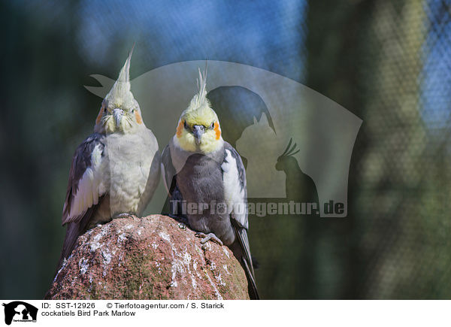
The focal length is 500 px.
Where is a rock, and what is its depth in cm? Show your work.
Position in the image: (148, 264)
Edges: (64, 263), (240, 266)
Span in pixels = sqrt((240 - 64)^2 + (266 - 263)^2) = 176 px
True span ≈ 14.6 cm
Distance = focal length * true span / span in pixels = 500 * 14.6 / 176 = 41.5 cm
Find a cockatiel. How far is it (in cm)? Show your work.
Position in the image: (209, 180)
Edges: (200, 72), (252, 298)
Span in pixels = sqrt((252 - 200)^2 + (298 - 72)^2) = 232 px
True span ≈ 21.6 cm
Distance = focal length * true span / span in pixels = 500 * 21.6 / 232 = 46.6 cm
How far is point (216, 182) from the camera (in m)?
0.468
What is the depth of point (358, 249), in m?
0.566
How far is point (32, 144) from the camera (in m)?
0.592
